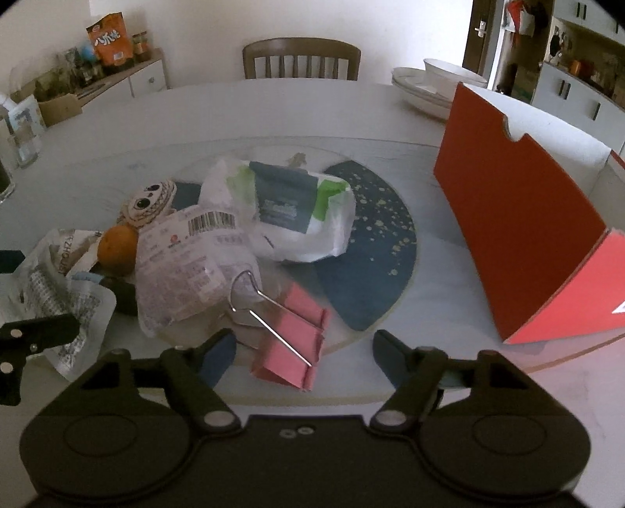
[request] In terms of distance to the camera, which is greater: the spot at 302,249 or the spot at 231,42?
a: the spot at 302,249
b: the spot at 231,42
[reply] b: the spot at 231,42
[request] Which is nearer to the camera, would you say: the spot at 361,72 or the spot at 405,152?
a: the spot at 361,72
b: the spot at 405,152
[reply] b: the spot at 405,152
[request] Tell me the distance from the camera to the spot at 91,117.
a: 12.2 centimetres
b: 23.8 centimetres
c: 46.6 centimetres
d: 91.1 centimetres
[reply] c: 46.6 centimetres
[request] Which is closer to the camera if you compare the spot at 179,110 and the spot at 134,205?
a: the spot at 134,205
b: the spot at 179,110
[reply] a: the spot at 134,205
[request] What is the distance between the spot at 302,249 and the spot at 179,110, measured point to point?
a: 20.4 centimetres
b: 39.9 centimetres
[reply] b: 39.9 centimetres
[request] How much distance lies between the spot at 134,205 and the spot at 231,42, point to point?
a: 208.8 centimetres
b: 111.9 centimetres
[reply] b: 111.9 centimetres
